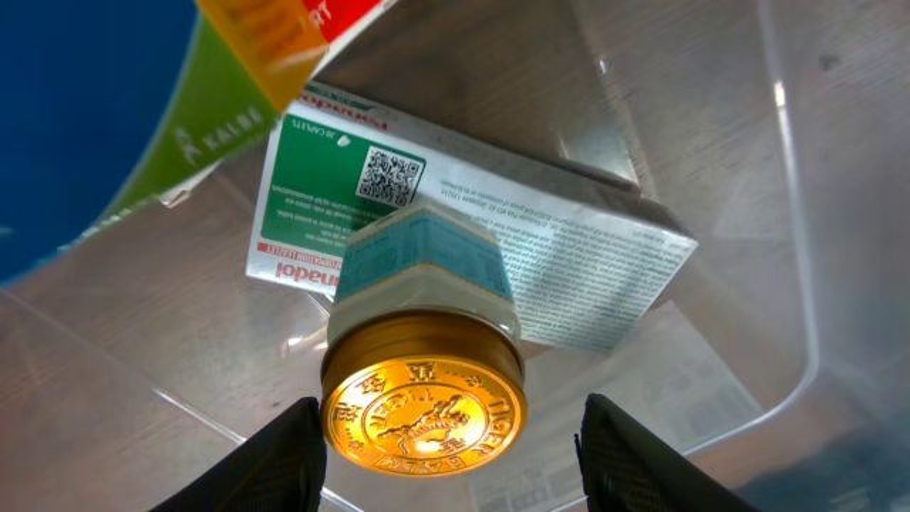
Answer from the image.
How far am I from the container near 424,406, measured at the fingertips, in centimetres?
1.2cm
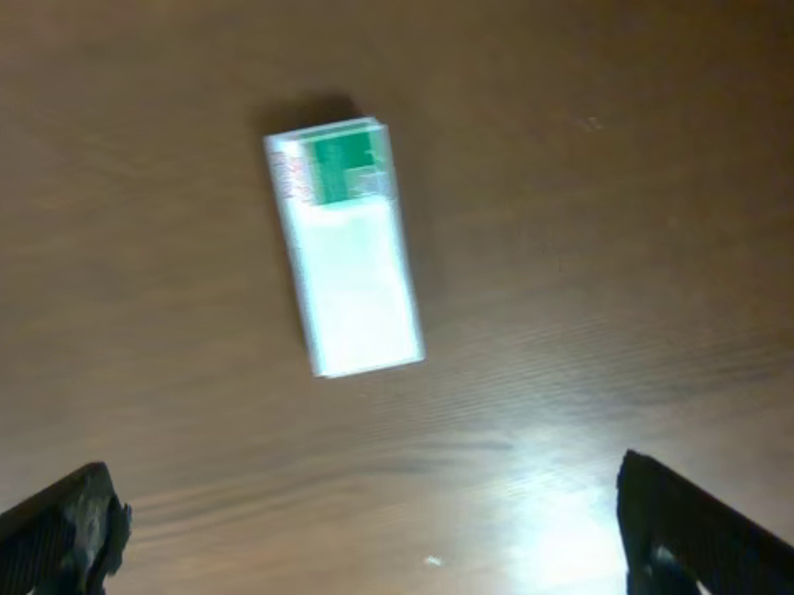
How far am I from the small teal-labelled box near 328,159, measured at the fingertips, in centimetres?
19.0cm
